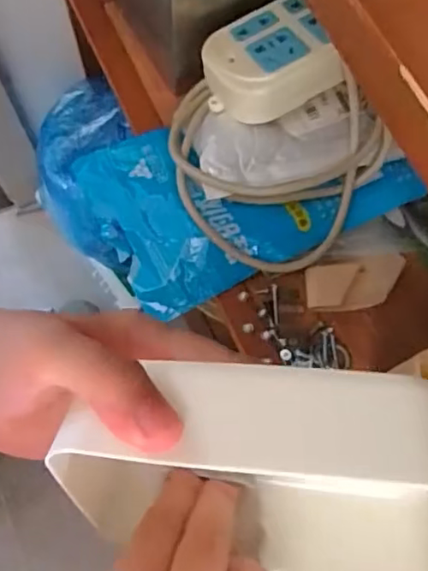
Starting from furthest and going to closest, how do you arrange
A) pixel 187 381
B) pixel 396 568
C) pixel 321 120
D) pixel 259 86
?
pixel 321 120 → pixel 259 86 → pixel 396 568 → pixel 187 381

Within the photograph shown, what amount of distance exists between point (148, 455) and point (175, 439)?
1.0cm

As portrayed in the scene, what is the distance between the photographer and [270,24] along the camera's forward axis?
0.40 meters

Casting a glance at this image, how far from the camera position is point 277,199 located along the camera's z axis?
16.36 inches

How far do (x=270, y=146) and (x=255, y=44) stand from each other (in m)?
0.07

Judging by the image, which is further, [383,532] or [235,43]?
[235,43]

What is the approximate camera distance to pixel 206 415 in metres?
0.17

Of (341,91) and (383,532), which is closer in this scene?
(383,532)

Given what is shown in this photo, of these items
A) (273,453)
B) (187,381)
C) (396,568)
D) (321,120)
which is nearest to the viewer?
(273,453)

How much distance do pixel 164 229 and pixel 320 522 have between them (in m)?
0.25

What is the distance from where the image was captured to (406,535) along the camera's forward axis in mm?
220

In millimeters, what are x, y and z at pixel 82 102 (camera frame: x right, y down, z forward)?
(-140, -195, 606)

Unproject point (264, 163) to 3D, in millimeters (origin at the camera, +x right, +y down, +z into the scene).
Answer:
(35, -85, 402)

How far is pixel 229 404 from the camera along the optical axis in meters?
0.17

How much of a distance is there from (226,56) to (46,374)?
290 mm

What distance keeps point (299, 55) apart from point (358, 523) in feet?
0.96

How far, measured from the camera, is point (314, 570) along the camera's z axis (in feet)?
0.72

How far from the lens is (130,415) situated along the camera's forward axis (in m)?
0.17

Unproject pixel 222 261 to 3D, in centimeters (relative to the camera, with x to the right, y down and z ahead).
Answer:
(0.5, -1.7, 40.8)

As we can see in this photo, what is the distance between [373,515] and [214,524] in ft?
0.21

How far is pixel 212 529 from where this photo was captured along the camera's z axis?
0.20 m

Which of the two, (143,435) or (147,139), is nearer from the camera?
(143,435)

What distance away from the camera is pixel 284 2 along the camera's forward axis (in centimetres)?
41.5
